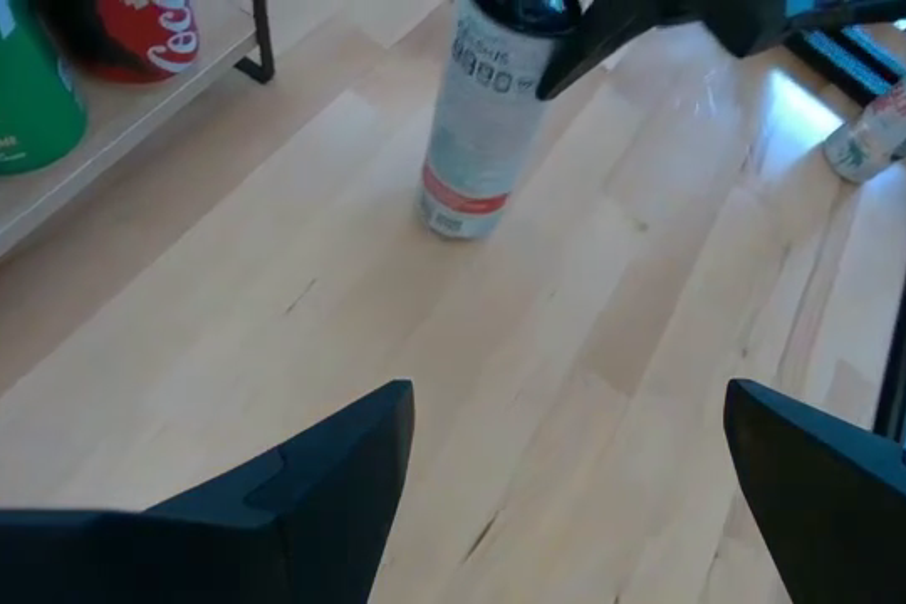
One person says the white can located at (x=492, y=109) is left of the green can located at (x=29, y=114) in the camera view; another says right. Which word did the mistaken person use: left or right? Left
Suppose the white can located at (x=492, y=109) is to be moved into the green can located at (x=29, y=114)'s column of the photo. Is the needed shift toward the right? No
